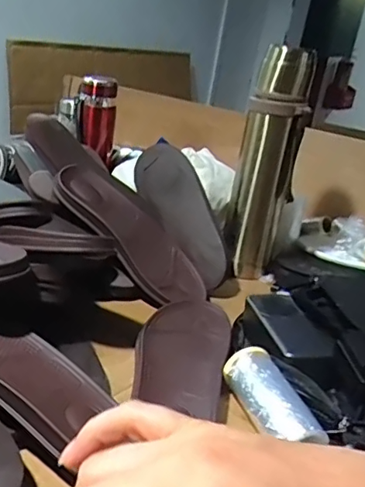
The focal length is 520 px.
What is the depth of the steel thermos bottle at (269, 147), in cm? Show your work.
Opposite edges: (293, 47), (241, 279)
True span ≈ 33.8 cm
Span in the image = √((293 − 241)² + (279 − 47)²) = 238 px
Depth = focal length × true span / span in the image = 520 × 33.8 / 238 = 73.8 cm
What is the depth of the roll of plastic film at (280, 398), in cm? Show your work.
Opposite edges: (245, 347), (317, 443)
True span ≈ 11.0 cm
Span in the image = √((317 − 245)² + (443 − 347)²) = 120 px
Depth = focal length × true span / span in the image = 520 × 11.0 / 120 = 47.7 cm
